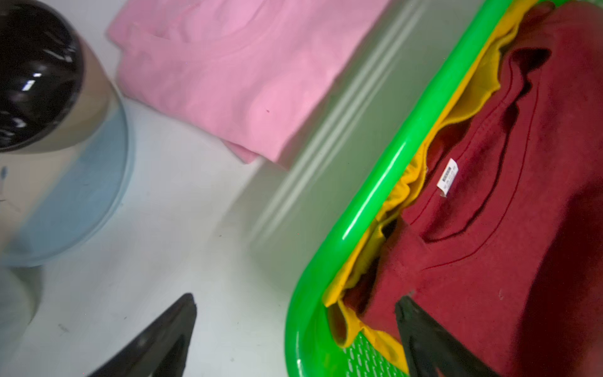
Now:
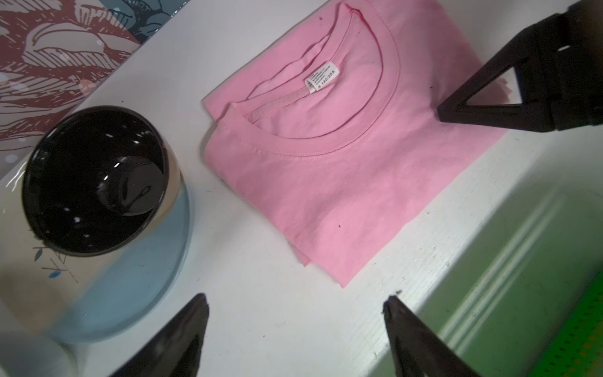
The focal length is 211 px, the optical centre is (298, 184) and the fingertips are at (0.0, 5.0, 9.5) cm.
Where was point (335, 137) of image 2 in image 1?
[247, 31]
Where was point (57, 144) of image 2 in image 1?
out of view
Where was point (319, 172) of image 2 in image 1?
[238, 67]
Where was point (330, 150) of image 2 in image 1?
[245, 44]
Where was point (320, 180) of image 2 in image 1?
[241, 75]
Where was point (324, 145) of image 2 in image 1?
[238, 41]
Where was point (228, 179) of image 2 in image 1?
[150, 99]
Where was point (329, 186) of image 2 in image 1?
[250, 79]
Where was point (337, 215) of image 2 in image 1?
[262, 101]
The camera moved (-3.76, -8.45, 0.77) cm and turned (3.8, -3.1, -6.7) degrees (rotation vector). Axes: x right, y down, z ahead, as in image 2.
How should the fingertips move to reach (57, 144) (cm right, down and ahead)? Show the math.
Match in image 1: out of view, so can't triangulate
Estimated depth: about 16.9 cm
Right of the camera: about -19.3 cm
Down from the camera: about -3.0 cm
From the fingertips = (right, down, depth) - fingertips = (-19.3, -3.0, 16.9) - (0.0, 5.0, 9.5) = (-19.3, -8.0, 7.4) cm
Between the fingers? no
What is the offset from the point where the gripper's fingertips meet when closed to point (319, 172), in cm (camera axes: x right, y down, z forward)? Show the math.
Match in image 1: (238, 67)
Lens distortion: small, but non-square pixels can throw off triangulation
Estimated depth: about 20.9 cm
Right of the camera = (x - centre x) * depth / focal length = (319 - 298) * 20.9 / 211 = 2.1 cm
Down from the camera = (y - centre y) * depth / focal length = (172 - 184) * 20.9 / 211 = -1.2 cm
From the fingertips = (right, down, depth) - fingertips = (2.1, -1.2, 20.9) - (0.0, 5.0, 9.5) = (2.1, -6.2, 11.4) cm
Between the fingers? no
